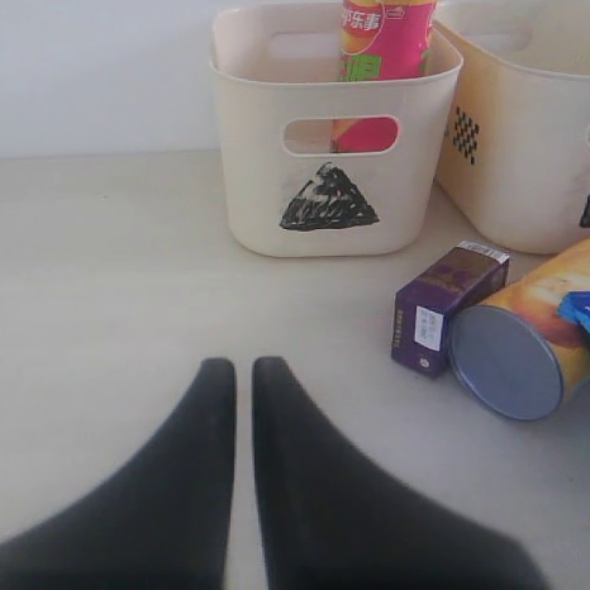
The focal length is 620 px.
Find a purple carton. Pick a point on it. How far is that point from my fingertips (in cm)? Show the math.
Where the fingertips would meet: at (254, 424), depth ≈ 12.0 cm
Purple carton: at (445, 307), depth ≈ 35.6 cm
Forward = object depth - fingertip depth = 35.6 - 12.0 = 23.6 cm
Right of the fingertips ≈ 11.2 cm
Down from the fingertips ≈ -0.4 cm
Total distance = √(forward² + right² + down²) = √(23.6² + 11.2² + (-0.4)²) = 26.1 cm
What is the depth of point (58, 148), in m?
0.67
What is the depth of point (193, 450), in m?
0.08
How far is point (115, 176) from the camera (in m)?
0.63
